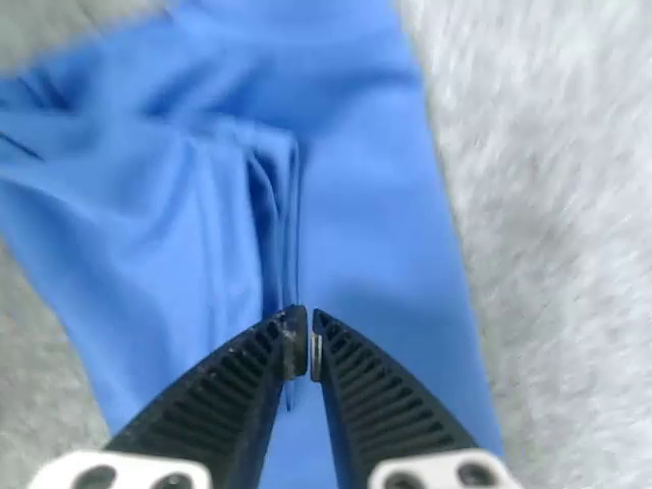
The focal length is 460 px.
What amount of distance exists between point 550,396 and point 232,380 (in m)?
0.15

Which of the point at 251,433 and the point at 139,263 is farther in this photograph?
the point at 139,263

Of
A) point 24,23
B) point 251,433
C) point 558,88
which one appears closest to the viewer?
point 251,433

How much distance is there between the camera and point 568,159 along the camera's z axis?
16.4cm

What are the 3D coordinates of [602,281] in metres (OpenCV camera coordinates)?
(0.103, 0.014, 0.178)

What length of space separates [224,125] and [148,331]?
0.226ft

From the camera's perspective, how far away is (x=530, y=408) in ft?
0.62

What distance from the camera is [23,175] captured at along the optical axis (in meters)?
0.13

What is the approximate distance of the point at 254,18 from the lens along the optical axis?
13.9 centimetres

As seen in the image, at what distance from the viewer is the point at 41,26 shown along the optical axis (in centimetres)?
13.2

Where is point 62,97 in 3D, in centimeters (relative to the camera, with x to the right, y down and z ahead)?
(-8.1, -4.4, 13.6)

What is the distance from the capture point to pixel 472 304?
0.17 metres

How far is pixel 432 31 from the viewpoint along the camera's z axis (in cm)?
14.7

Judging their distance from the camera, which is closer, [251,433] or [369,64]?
[251,433]

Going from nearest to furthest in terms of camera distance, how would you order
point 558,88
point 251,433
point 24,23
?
point 251,433
point 24,23
point 558,88

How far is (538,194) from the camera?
16.6cm

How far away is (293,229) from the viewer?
0.15 m

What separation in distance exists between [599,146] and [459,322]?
8.0cm

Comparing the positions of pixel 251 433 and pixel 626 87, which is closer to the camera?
pixel 251 433

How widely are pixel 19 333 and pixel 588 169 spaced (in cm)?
20.4

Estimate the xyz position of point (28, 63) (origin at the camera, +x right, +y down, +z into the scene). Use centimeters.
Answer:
(-9.0, -5.3, 13.4)

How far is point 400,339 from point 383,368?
5.7 cm

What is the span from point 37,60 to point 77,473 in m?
0.12
